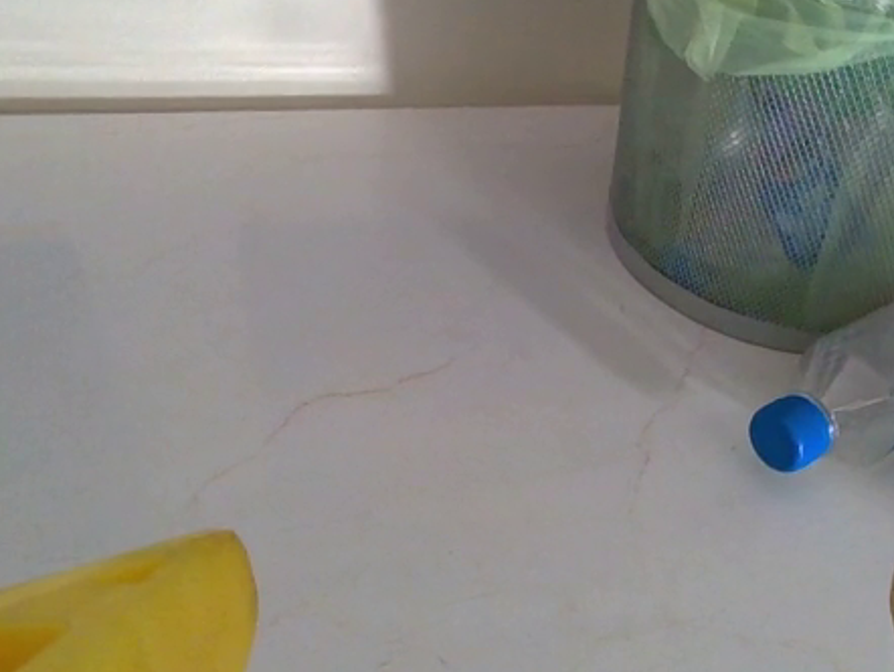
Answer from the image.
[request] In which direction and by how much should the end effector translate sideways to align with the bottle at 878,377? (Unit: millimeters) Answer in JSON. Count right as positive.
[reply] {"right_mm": 140}
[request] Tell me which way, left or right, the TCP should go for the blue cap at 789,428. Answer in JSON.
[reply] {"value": "right"}
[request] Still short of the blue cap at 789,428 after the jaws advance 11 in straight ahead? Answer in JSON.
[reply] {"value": false}
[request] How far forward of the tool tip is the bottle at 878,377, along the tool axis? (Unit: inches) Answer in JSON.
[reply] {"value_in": 9.2}
